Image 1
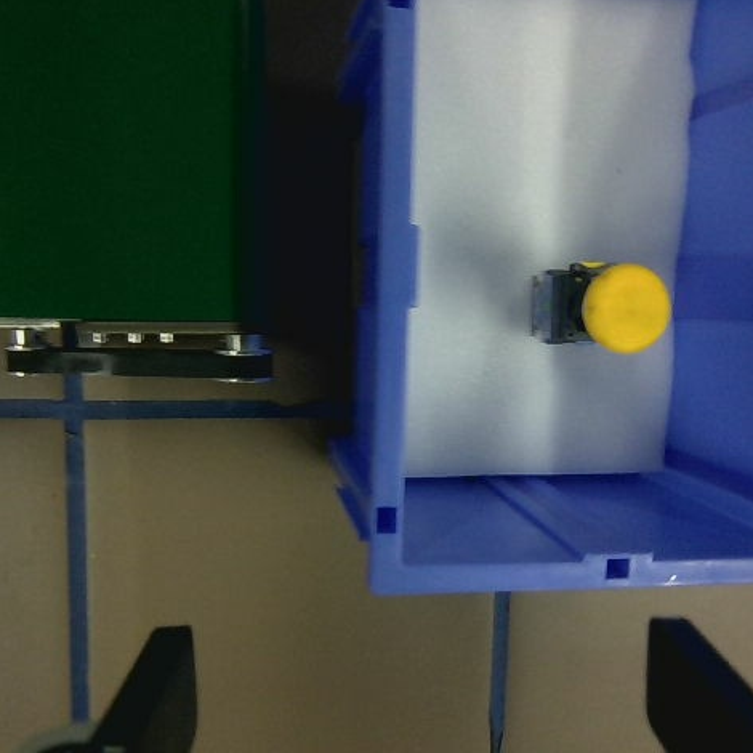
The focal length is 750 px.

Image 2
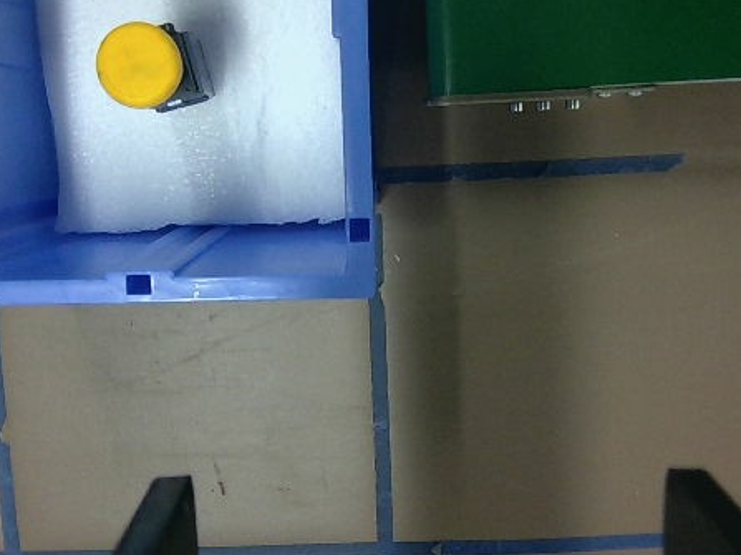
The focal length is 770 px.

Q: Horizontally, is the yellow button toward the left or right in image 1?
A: right
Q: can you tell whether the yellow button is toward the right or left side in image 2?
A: left
